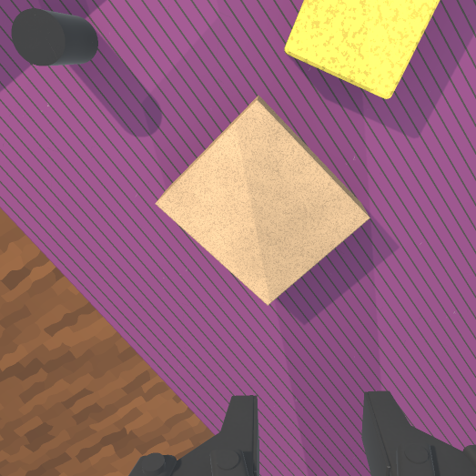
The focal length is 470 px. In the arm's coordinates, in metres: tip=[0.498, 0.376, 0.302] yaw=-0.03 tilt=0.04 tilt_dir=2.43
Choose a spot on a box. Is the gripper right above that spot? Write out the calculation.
Box: pixel (263, 203)
Going straight down, the gripper lands at: (288, 193)
Gap right in the image ≈ -0.017 m
Gap up in the image ≈ -0.008 m
Image right, in the arm's axes = (cos(yaw), sin(yaw)) = (cos(-0.03), sin(-0.03)) = (1.000, -0.030)
Image up, in the arm's axes = (-sin(yaw), cos(yaw)) = (0.030, 1.000)
Move = gap right × image right + gap up × image up = -0.017 × (1.000, -0.030) + (-0.008) × (0.030, 1.000) = (-0.017, -0.007) m
Goal = tip + move = (0.498, 0.376) + (-0.017, -0.007) = (0.481, 0.369) m
Distance to move = √((-0.017)² + (-0.007)²) = 0.018 m
Lined up (within 0.02 m)? 0.018 < 0.02, so yes
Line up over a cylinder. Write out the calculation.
Cylinder: pixel (54, 37)
Going straight down, the gripper lands at: (288, 193)
Gap right in the image ≈ -0.130 m
Gap up in the image ≈ 0.097 m
Image right, in the arm's axes = (cos(yaw), sin(yaw)) = (cos(-0.03), sin(-0.03)) = (1.000, -0.030)
Image up, in the arm's axes = (-sin(yaw), cos(yaw)) = (0.030, 1.000)
Move = gap right × image right + gap up × image up = -0.130 × (1.000, -0.030) + 0.097 × (0.030, 1.000) = (-0.127, 0.101) m
Goal = tip + move = (0.498, 0.376) + (-0.127, 0.101) = (0.371, 0.477) m
Distance to move = √((-0.127)² + 0.101²) = 0.162 m
Lined up already (within 0.02 m)? 0.162 ≥ 0.02, so no
